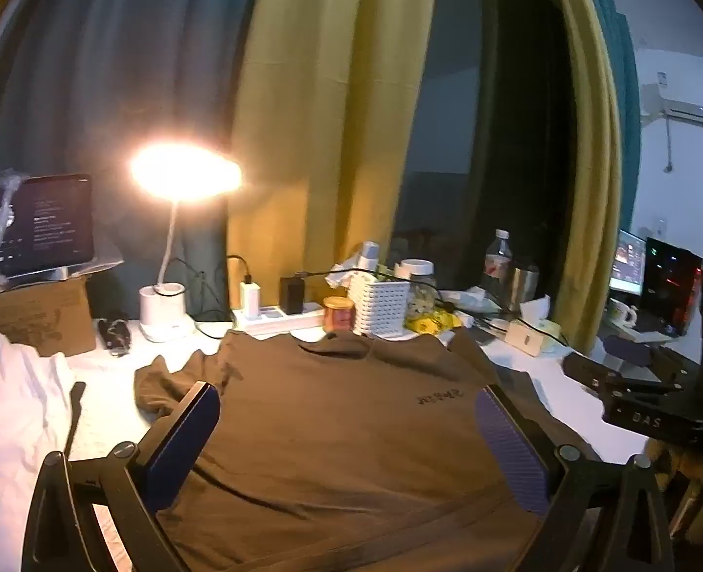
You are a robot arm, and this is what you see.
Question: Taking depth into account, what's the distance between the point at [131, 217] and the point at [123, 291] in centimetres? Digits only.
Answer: 14.5

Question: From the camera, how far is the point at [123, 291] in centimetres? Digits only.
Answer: 45.3

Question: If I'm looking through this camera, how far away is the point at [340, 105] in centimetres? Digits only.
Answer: 53.0

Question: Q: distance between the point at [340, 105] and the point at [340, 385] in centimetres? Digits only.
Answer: 52.0

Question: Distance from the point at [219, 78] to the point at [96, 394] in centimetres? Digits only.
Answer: 52.6

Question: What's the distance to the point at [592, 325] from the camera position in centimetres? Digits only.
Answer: 74.2

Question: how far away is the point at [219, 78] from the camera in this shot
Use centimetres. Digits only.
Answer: 39.0

